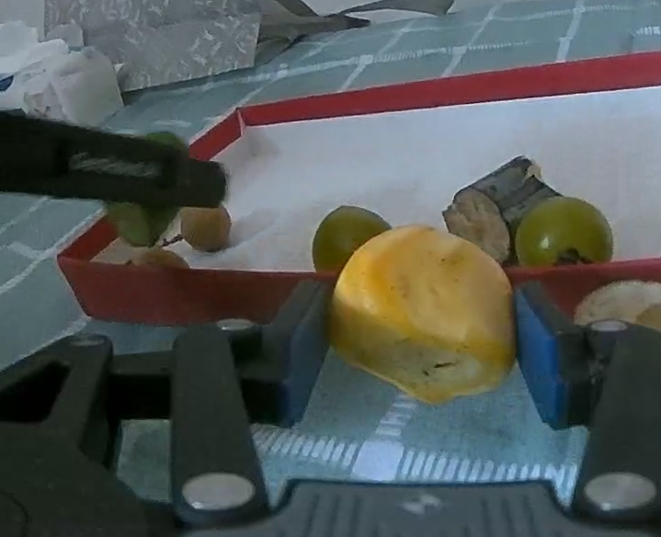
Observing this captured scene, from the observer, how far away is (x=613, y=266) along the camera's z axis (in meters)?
0.191

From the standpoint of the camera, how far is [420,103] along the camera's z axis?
1.283 ft

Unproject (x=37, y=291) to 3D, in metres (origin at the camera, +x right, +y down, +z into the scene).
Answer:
(-0.166, 0.019, 0.364)

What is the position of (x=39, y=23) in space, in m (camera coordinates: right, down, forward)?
(-0.561, -0.430, 1.153)

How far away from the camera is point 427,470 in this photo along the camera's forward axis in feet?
0.627

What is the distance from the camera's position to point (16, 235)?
17.71 inches

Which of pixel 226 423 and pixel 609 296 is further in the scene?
pixel 609 296

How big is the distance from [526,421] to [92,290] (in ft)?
0.665

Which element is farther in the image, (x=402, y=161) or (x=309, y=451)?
(x=402, y=161)

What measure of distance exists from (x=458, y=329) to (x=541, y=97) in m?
0.272

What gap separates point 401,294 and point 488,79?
0.275 m

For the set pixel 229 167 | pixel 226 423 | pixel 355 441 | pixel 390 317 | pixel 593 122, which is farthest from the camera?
pixel 229 167

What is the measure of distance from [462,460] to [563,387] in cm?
10.6

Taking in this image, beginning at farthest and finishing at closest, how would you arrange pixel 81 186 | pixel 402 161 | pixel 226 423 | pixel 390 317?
pixel 402 161 → pixel 81 186 → pixel 390 317 → pixel 226 423

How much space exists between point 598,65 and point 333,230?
18.5 cm

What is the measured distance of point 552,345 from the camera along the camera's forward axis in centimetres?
9.7

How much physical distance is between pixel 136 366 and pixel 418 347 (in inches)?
2.15

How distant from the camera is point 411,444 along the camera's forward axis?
0.661ft

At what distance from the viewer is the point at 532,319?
0.111m

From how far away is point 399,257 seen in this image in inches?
5.22

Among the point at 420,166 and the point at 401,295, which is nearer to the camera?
the point at 401,295

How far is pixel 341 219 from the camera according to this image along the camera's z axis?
0.876 feet

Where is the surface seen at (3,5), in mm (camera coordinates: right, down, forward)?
(-664, -478, 1176)
